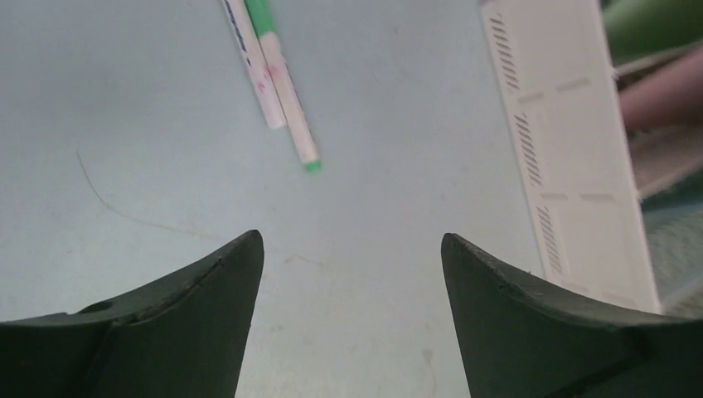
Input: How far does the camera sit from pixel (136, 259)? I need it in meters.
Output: 0.214
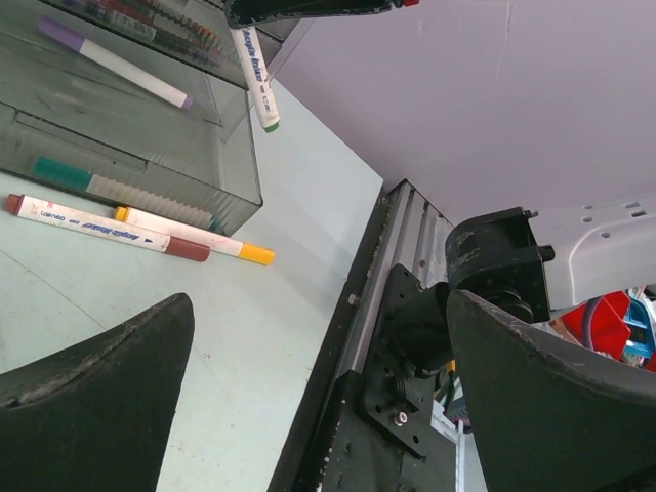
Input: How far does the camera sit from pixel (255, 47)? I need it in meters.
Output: 0.237
